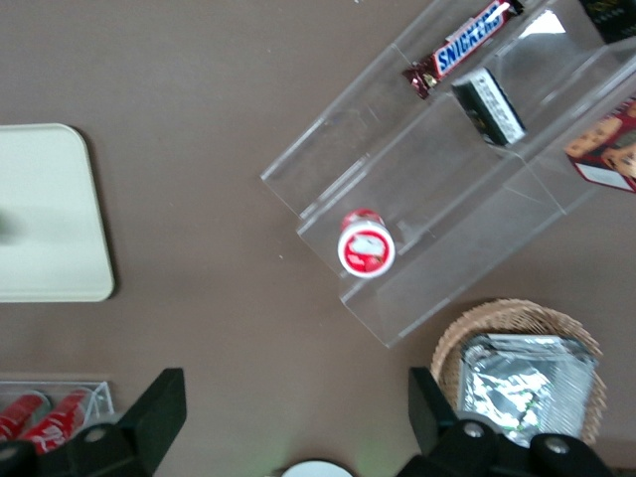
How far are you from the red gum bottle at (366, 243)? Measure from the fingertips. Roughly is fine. 0.23 m
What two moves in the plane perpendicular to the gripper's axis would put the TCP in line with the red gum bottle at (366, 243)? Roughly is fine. right by 0.05 m, up by 0.02 m
